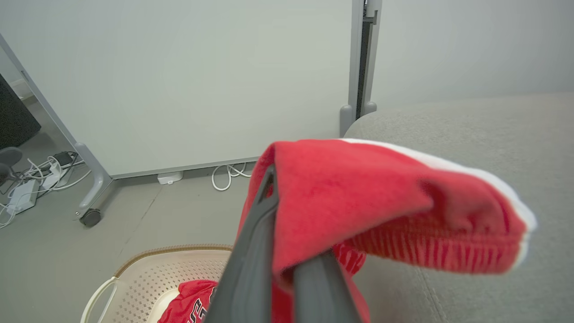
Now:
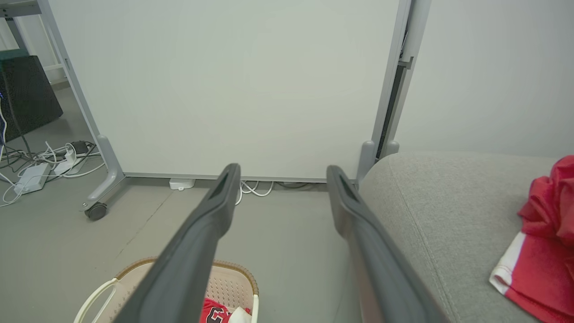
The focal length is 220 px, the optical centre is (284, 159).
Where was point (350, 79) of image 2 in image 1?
[316, 44]
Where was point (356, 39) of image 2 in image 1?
[315, 0]
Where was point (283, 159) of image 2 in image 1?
[264, 137]
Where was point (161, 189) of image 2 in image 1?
[151, 185]
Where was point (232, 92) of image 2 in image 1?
[198, 76]
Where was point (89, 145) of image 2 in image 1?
[72, 155]
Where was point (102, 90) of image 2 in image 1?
[67, 97]
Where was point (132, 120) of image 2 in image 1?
[105, 122]
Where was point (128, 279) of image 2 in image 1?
[127, 275]
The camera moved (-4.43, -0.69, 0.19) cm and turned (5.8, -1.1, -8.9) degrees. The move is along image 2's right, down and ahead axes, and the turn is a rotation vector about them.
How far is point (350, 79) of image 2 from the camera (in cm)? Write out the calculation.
Match in image 1: (316, 44)
Lens distortion: small
Without the rotation = (316, 44) rotated by (-5.8, 1.1, 8.9) degrees = (334, 77)
Parallax in x = 334 − 350 = -16 px
Pixels from centre = 334 − 284 = 50 px
Depth = (focal length × move right − pixels from centre × move ahead) ÷ parallax = (220 × (-4.43) − 50 × 0.19) ÷ (-16) = (-974.6 − 9.5) ÷ (-16) = -984.1 ÷ (-16) = 61.5 cm
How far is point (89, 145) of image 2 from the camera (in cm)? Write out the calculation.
Match in image 1: (72, 155)
Lens distortion: too large to triangulate
Estimated depth ≈ 115.4 cm
